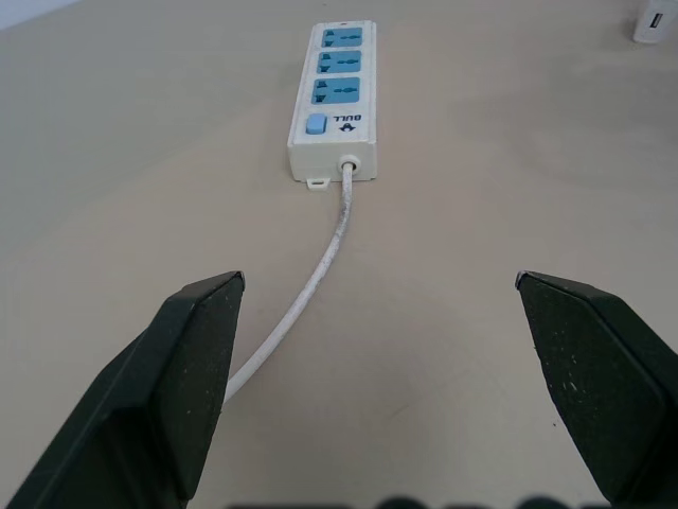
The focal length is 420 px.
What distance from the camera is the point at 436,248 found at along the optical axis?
0.228 m

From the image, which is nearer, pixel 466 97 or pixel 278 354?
pixel 278 354

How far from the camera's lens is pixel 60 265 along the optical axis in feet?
0.771

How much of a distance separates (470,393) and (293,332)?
8.5 cm

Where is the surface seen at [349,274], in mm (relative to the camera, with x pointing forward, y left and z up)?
(222, -5, -10)

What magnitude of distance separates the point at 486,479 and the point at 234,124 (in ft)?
0.877

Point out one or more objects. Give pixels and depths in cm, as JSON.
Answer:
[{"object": "power strip", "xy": [336, 101], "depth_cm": 26.4}]

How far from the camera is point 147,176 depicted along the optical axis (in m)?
0.276

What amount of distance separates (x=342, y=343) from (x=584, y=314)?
0.441 feet

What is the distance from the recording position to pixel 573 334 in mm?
80

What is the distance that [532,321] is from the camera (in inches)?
3.88

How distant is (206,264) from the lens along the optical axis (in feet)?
0.759

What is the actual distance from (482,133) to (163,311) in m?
0.266

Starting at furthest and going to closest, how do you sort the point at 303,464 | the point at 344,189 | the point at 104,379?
the point at 344,189 > the point at 303,464 > the point at 104,379

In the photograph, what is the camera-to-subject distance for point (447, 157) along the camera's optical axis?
0.273m

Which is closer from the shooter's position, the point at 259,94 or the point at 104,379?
the point at 104,379

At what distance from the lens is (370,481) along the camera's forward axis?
162mm

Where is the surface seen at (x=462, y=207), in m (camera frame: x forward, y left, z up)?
(0.246, -0.072, 0.029)
